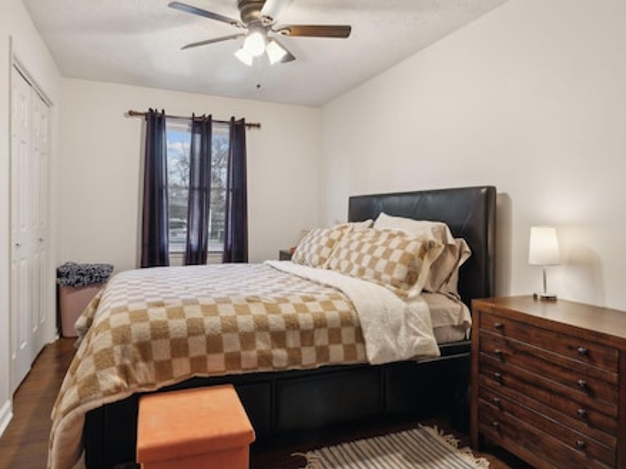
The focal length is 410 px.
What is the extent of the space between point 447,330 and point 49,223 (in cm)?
336

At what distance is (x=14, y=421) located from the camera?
86.8 inches

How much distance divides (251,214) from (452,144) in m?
2.47

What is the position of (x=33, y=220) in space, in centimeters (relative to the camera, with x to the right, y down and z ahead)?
(-215, -11, 296)

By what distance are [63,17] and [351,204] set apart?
2.80 m

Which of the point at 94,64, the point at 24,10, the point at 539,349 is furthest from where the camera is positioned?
the point at 94,64

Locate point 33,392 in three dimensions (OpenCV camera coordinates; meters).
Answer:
(-1.82, 1.03, 2.54)

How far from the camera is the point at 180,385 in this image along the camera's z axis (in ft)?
5.96

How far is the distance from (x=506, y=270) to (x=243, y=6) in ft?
7.52

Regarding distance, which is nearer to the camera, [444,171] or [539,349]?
[539,349]

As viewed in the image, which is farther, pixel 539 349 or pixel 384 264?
pixel 384 264

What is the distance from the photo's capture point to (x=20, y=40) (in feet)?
7.83

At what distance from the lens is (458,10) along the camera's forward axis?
2661mm

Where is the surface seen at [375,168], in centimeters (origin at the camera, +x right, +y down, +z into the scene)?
(58, -62, 387)

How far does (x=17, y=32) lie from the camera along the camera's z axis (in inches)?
91.4

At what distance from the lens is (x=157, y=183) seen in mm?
4129

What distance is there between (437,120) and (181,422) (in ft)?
8.79

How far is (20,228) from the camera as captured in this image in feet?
8.66

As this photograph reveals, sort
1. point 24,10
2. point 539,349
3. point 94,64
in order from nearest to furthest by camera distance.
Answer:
point 539,349, point 24,10, point 94,64

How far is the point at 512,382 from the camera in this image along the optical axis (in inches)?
78.4

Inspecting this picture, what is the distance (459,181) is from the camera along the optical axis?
294 cm

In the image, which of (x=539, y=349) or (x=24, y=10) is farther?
(x=24, y=10)

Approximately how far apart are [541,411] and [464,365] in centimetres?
61
